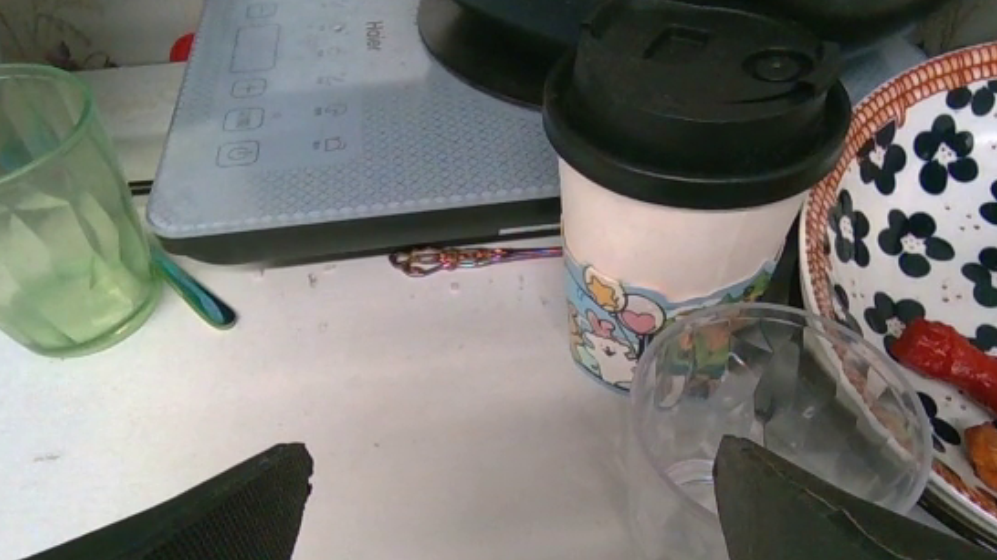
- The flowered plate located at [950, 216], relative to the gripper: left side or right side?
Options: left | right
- right
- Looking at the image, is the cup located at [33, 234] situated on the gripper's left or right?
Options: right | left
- left
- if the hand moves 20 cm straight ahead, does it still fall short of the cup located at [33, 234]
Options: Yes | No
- No
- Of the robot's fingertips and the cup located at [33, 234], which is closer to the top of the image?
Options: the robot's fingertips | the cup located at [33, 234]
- the cup located at [33, 234]
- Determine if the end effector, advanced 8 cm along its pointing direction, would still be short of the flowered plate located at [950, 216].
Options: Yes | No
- Yes
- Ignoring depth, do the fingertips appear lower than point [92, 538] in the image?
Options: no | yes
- no
